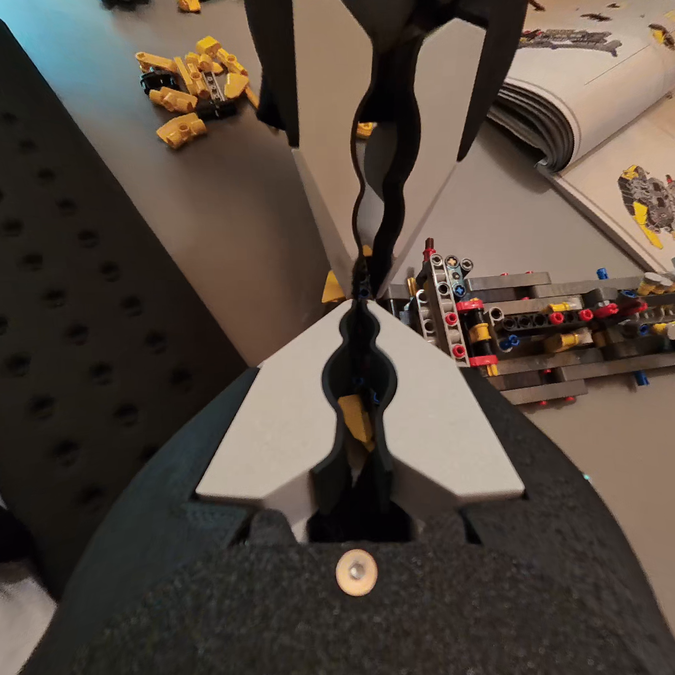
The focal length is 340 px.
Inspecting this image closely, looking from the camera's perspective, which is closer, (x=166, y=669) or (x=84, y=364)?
(x=166, y=669)

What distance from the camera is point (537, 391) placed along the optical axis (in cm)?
16.7

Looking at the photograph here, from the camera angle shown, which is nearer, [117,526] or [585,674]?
[585,674]

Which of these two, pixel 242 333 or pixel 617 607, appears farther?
pixel 242 333

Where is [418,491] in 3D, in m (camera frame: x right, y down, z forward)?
(0.016, 0.030, 0.066)

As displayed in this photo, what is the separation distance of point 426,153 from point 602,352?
147mm

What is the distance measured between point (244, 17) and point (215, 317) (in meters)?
0.24

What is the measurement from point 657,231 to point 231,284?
0.28 metres

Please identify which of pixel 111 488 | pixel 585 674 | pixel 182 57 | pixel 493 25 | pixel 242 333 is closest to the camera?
pixel 585 674

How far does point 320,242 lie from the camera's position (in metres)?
0.20

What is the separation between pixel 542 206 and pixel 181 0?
0.29 m

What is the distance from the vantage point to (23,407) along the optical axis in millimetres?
145

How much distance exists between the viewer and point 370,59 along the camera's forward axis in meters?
0.11

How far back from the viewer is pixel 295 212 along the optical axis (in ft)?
0.68

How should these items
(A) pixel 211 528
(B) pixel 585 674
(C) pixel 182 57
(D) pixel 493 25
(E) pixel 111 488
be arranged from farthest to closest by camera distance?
(C) pixel 182 57 → (E) pixel 111 488 → (D) pixel 493 25 → (A) pixel 211 528 → (B) pixel 585 674

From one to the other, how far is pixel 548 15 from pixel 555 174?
16.2 centimetres

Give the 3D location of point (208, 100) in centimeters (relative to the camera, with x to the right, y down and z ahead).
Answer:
(-8.3, -15.6, 23.2)

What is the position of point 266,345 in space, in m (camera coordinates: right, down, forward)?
(-0.036, 0.004, 0.180)

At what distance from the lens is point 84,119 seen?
8.68 inches

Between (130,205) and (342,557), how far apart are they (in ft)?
0.66

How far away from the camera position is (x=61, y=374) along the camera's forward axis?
0.15m

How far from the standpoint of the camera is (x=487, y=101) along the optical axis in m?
0.12

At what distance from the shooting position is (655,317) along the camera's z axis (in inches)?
6.58
